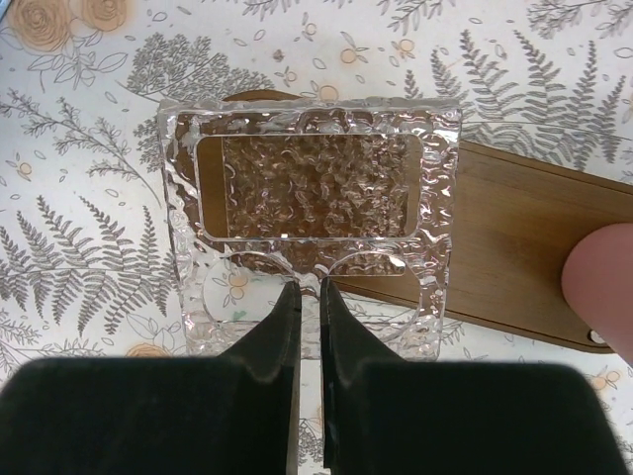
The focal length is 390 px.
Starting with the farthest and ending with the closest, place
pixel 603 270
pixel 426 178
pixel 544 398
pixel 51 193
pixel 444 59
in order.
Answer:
1. pixel 51 193
2. pixel 444 59
3. pixel 603 270
4. pixel 426 178
5. pixel 544 398

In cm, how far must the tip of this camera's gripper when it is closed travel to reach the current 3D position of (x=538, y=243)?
14.9

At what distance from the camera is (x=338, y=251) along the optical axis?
143mm

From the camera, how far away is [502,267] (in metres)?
0.226

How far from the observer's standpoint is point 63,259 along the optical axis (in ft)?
0.873

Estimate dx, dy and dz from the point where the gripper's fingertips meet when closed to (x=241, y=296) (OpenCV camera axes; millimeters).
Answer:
(-50, 18, 117)

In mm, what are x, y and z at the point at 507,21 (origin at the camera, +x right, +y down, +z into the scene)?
(109, -125, 218)

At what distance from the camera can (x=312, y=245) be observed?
0.141 m

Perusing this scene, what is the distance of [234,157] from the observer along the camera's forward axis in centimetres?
13.1

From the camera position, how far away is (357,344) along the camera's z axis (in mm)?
87

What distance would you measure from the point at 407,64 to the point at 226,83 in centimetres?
10.9

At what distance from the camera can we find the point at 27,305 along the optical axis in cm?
27.6

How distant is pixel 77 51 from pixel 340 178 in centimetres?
20.5

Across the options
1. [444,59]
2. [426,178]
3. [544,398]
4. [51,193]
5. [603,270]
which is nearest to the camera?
[544,398]

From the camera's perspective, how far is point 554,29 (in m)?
0.218

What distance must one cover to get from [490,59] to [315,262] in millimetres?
172

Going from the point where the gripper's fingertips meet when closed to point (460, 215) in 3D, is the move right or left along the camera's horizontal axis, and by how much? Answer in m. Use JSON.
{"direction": "right", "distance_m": 0.082}

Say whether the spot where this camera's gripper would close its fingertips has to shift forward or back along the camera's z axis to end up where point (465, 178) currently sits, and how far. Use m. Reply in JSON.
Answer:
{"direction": "forward", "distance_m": 0.064}

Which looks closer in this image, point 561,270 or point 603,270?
point 603,270

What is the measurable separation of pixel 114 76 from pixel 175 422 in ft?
0.856

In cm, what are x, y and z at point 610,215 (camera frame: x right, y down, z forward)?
(16.4, -1.5, 21.5)

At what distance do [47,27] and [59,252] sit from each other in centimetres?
14.1

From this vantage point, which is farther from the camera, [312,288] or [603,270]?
[603,270]

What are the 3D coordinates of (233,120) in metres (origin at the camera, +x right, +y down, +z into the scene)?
(-0.027, -0.040, 0.128)

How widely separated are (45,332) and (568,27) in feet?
1.290

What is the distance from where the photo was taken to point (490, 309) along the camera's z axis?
23.3cm
